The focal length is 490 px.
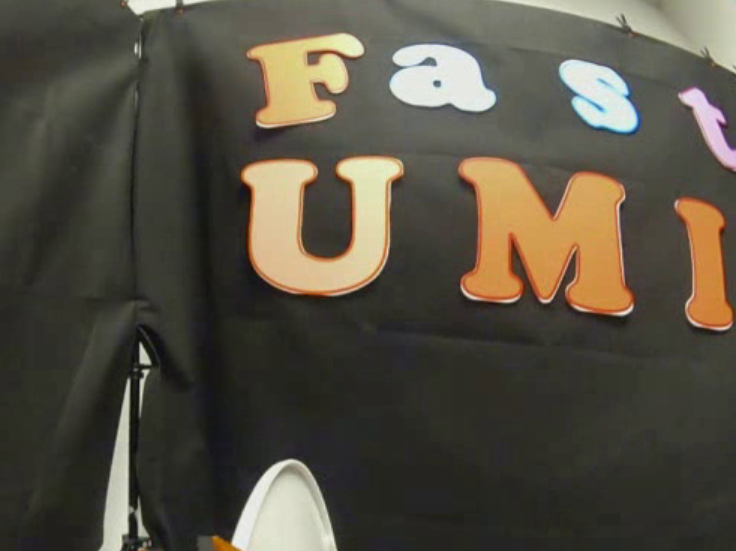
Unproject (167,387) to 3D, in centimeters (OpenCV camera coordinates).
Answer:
(-43.6, 28.1, 98.7)

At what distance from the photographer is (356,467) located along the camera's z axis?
90.0 cm

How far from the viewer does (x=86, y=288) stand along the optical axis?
2.661ft

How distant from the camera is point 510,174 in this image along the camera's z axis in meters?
0.99

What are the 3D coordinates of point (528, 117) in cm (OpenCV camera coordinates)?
(39.8, -41.2, 103.8)

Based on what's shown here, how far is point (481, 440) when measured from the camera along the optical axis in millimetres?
882

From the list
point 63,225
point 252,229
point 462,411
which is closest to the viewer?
point 63,225

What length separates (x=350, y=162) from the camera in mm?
1022

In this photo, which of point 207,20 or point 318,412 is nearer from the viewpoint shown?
point 318,412

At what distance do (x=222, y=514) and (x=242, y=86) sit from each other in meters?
1.17

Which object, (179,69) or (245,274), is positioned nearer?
(245,274)

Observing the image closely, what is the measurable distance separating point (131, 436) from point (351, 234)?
2.213 feet

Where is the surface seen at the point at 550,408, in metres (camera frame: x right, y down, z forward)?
(0.374, 0.263, 0.884)

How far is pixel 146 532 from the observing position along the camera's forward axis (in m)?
0.89

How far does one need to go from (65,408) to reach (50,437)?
0.07 meters

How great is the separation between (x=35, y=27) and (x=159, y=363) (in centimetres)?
88.5

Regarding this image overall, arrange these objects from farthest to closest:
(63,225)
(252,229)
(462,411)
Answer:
1. (252,229)
2. (462,411)
3. (63,225)

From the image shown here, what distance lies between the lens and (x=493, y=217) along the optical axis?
0.97 metres

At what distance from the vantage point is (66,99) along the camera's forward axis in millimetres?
797

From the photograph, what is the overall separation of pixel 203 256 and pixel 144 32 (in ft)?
2.71

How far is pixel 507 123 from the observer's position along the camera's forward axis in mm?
1034

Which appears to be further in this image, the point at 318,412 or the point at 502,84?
the point at 502,84

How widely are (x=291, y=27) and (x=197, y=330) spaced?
94.0 centimetres
